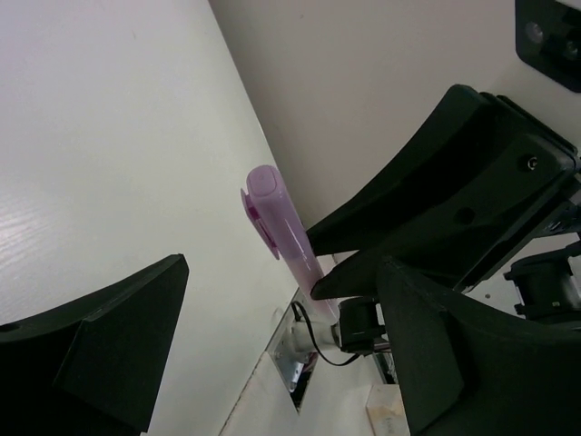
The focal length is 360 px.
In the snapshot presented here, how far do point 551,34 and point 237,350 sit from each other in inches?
18.23

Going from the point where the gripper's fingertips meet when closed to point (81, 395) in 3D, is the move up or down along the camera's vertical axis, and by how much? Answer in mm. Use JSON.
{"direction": "down", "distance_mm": 21}

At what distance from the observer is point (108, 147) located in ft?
1.254

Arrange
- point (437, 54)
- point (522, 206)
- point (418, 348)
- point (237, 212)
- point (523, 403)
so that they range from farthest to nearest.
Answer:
point (437, 54)
point (237, 212)
point (522, 206)
point (418, 348)
point (523, 403)

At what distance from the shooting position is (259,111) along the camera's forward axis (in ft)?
2.706

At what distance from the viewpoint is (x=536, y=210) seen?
158mm

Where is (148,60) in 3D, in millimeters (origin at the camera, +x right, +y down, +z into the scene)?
(-198, -215, 480)

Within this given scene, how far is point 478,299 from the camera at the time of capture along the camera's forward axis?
0.486 m

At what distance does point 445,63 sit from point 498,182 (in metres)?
0.630

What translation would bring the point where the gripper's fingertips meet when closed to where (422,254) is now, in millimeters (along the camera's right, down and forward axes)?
(70, -1, 25)

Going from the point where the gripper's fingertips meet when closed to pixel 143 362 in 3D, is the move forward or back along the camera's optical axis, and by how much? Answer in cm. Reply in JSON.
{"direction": "back", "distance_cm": 3.9}

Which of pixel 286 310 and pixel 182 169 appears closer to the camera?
pixel 182 169

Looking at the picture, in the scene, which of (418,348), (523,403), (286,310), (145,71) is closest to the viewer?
(523,403)

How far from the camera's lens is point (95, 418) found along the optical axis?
0.084 metres

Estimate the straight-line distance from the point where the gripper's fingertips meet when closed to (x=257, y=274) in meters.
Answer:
0.443

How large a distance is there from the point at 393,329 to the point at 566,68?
137 mm

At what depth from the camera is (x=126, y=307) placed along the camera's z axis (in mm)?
99

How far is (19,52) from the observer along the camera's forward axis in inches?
12.67

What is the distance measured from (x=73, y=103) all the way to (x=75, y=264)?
0.166 meters

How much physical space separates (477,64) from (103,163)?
0.664 m

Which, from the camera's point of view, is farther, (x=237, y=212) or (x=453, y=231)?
(x=237, y=212)

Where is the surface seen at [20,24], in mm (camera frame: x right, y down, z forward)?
(-255, -180, 329)

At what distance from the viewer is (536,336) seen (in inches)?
2.41

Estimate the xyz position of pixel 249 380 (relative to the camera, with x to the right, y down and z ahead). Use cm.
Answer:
(-6.2, 22.4, 49.0)

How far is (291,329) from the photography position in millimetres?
622

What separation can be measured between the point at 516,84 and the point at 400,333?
14.2cm

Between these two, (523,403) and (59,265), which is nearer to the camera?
(523,403)
